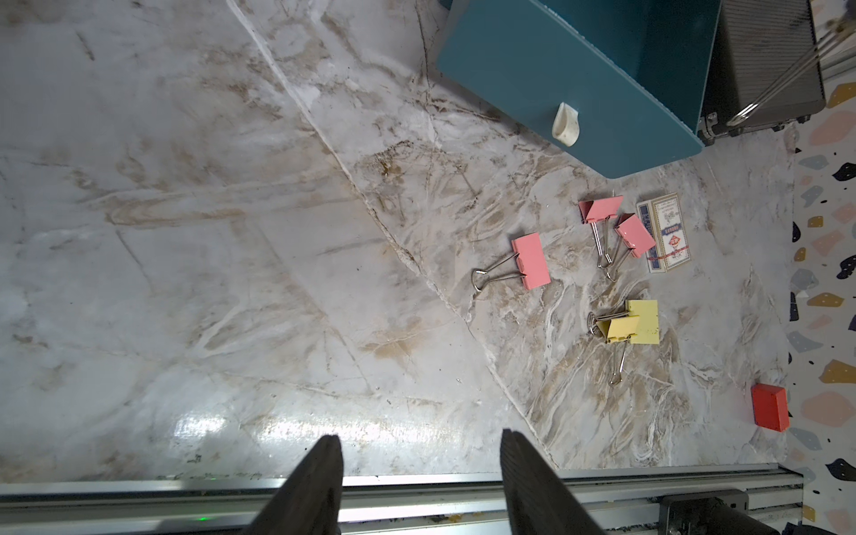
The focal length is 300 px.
The separation between the fingertips and the pink binder clip at (533,273) measures 9.5 inches.
